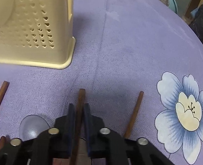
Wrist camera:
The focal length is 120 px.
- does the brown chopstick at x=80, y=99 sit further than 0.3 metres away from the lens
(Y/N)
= N.
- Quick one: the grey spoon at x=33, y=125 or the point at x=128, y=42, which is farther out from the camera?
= point at x=128, y=42
